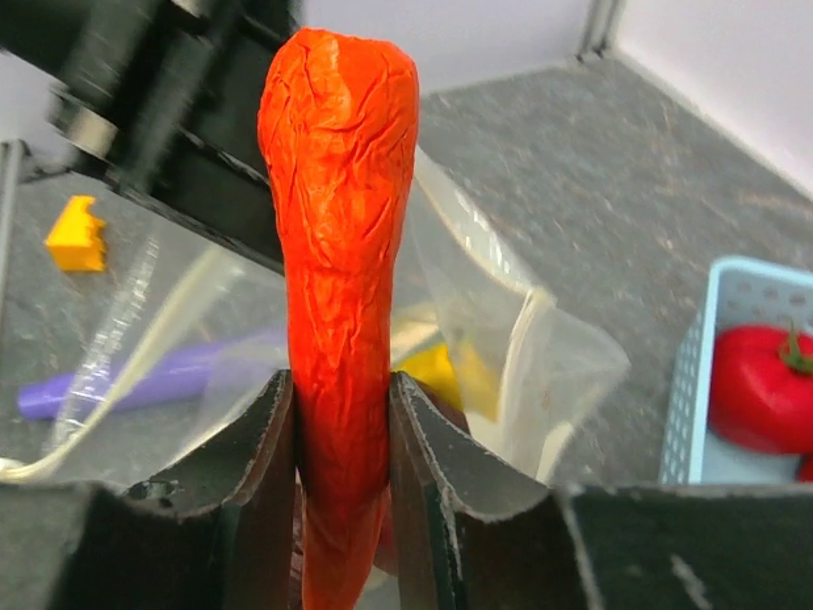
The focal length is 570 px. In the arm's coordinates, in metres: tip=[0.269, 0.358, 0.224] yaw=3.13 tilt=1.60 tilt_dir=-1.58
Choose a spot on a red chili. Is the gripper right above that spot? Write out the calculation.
Red chili: at (339, 101)
Spot straight below the gripper: (344, 381)
Offset right in the image ~ 0.001 m
Offset up in the image ~ 0.018 m
Image right, in the arm's axes = (cos(yaw), sin(yaw)) = (cos(3.13), sin(3.13)) = (-1.000, 0.012)
Image up, in the arm's axes = (-sin(yaw), cos(yaw)) = (-0.012, -1.000)
Move = offset right * image right + offset up * image up = 0.001 * (-1.000, 0.012) + 0.018 * (-0.012, -1.000) = (-0.001, -0.018) m
Goal = tip + move = (0.269, 0.358) + (-0.001, -0.018) = (0.268, 0.340) m
Distance to move = sqrt((-0.001)**2 + (-0.018)**2) = 0.018 m
Lined up (within 0.02 m)? 0.018 < 0.02, so yes
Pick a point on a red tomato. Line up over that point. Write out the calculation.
Red tomato: at (788, 395)
Spot straight below the gripper: (344, 381)
Offset right in the image ~ 0.240 m
Offset up in the image ~ 0.086 m (measured parallel to the ground, though from here the point appears below the landing spot)
Image right, in the arm's axes = (cos(yaw), sin(yaw)) = (cos(3.13), sin(3.13)) = (-1.000, 0.012)
Image up, in the arm's axes = (-sin(yaw), cos(yaw)) = (-0.012, -1.000)
Move = offset right * image right + offset up * image up = 0.240 * (-1.000, 0.012) + 0.086 * (-0.012, -1.000) = (-0.241, -0.083) m
Goal = tip + move = (0.269, 0.358) + (-0.241, -0.083) = (0.028, 0.275) m
Distance to move = sqrt((-0.241)**2 + (-0.083)**2) = 0.255 m
Lined up to begin with (within 0.02 m)? 0.255 >= 0.02, so no
